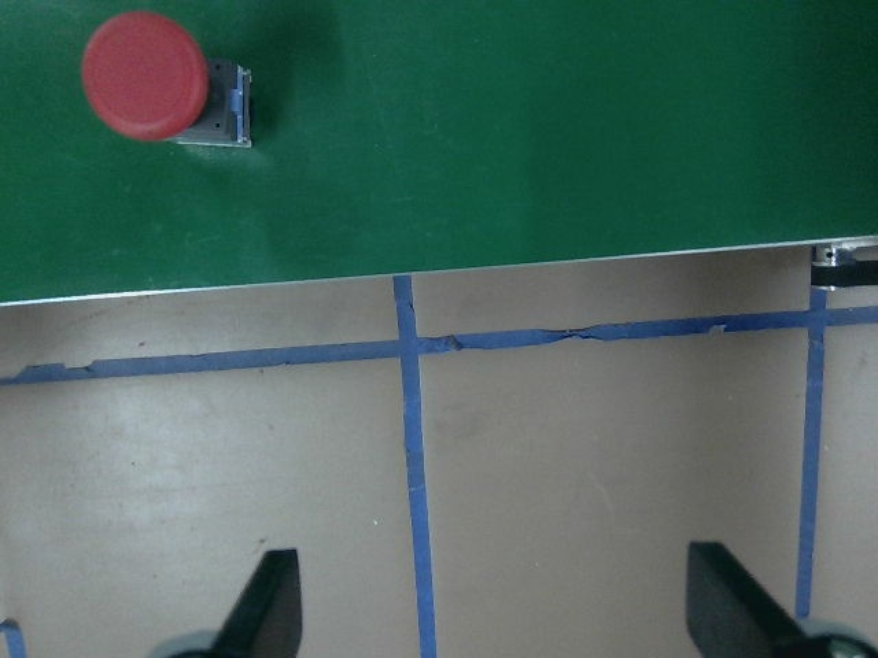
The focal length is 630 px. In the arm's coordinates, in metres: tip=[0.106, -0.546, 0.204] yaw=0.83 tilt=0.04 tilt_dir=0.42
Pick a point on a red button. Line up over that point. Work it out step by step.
Red button: pixel (144, 65)
Spot straight below the gripper: (449, 391)
Gap right in the picture ≈ -0.103 m
Gap up in the picture ≈ 0.139 m
Picture right, in the arm's axes = (cos(yaw), sin(yaw)) = (cos(0.83), sin(0.83)) = (0.675, 0.738)
Picture up, in the arm's axes = (-sin(yaw), cos(yaw)) = (-0.738, 0.675)
Move = gap right * picture right + gap up * picture up = -0.103 * (0.675, 0.738) + 0.139 * (-0.738, 0.675) = (-0.172, 0.018) m
Goal = tip + move = (0.106, -0.546) + (-0.172, 0.018) = (-0.066, -0.528) m
Distance to move = sqrt((-0.172)^2 + 0.018^2) = 0.173 m
Lined up before the move (within 0.02 m)? 0.173 >= 0.02, so no
